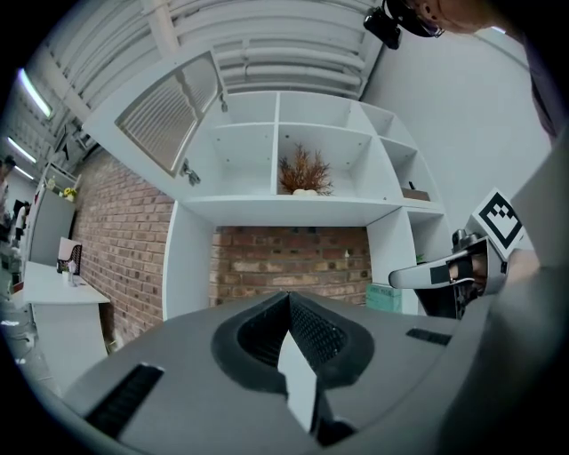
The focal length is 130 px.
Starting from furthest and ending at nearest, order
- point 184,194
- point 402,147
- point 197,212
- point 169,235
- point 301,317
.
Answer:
point 402,147 → point 197,212 → point 184,194 → point 169,235 → point 301,317

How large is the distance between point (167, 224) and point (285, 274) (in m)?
0.698

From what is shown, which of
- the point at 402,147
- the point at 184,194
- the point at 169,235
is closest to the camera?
the point at 169,235

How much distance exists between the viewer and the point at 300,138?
0.481m

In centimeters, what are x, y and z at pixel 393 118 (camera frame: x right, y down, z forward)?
(64.2, -64.2, 54.2)

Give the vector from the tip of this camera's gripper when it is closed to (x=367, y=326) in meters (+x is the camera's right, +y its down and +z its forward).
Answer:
(0.029, -0.007, -0.063)

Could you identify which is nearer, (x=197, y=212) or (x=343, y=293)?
(x=197, y=212)

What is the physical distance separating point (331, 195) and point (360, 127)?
37.3 centimetres

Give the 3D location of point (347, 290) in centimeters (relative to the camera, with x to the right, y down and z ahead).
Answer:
(28.7, 30.3, 56.4)

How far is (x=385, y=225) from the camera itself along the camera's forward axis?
1.422ft

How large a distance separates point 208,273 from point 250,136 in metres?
0.572

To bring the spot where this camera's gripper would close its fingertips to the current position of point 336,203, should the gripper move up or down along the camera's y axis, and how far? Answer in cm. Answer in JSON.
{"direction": "up", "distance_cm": 11.5}

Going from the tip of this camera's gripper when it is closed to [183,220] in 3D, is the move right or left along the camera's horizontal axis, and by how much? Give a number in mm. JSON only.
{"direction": "left", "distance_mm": 315}

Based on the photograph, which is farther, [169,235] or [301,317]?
[169,235]

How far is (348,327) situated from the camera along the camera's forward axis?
1.97 inches

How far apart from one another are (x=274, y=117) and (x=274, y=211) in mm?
632

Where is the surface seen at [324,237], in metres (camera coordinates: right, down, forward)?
(0.183, 0.057, 0.627)

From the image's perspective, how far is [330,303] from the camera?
79 mm

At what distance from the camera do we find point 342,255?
608 mm

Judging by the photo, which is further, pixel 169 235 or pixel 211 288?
pixel 211 288

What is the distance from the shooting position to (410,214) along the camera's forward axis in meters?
0.377

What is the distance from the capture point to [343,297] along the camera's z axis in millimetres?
554

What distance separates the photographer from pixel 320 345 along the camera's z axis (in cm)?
6.2

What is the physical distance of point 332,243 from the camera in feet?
2.037

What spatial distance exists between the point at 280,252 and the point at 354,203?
376 millimetres

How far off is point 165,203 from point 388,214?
3.665ft

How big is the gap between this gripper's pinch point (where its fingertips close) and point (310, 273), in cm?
50.8
